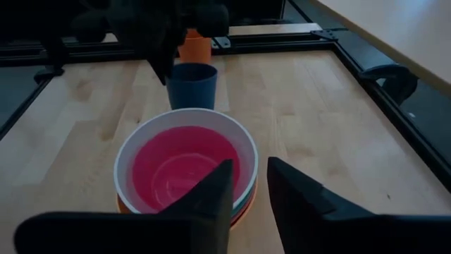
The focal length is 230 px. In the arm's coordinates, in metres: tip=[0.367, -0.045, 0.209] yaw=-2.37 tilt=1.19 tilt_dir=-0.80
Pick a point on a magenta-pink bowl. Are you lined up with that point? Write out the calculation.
Magenta-pink bowl: pixel (184, 166)
Where the gripper would land if it went straight down: below the picture
Offset right in the picture ≈ -0.069 m
Offset up in the picture ≈ 0.124 m
Picture right, in the arm's axes = (cos(yaw), sin(yaw)) = (cos(-2.37), sin(-2.37)) = (-0.717, -0.697)
Picture up, in the arm's axes = (-sin(yaw), cos(yaw)) = (0.697, -0.717)
Move = offset right · picture right + offset up · picture up = -0.069 · (-0.717, -0.697) + 0.124 · (0.697, -0.717) = (0.136, -0.041) m
Target = tip + move = (0.367, -0.045) + (0.136, -0.041) = (0.503, -0.086) m
Length of the move = √(0.136² + (-0.041)²) = 0.142 m
Lined up (within 0.02 m)? 0.142 ≥ 0.02, so no
